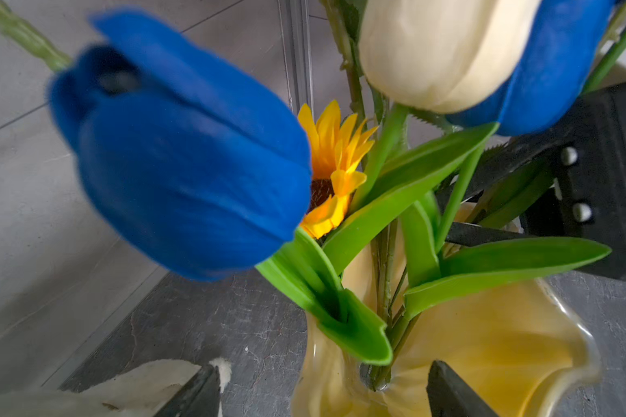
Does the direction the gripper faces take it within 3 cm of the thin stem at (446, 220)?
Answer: No
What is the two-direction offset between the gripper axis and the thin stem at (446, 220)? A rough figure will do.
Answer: Right by 5 cm and up by 4 cm
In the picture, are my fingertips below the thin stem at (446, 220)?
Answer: Yes
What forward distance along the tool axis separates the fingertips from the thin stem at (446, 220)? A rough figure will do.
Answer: 4 cm
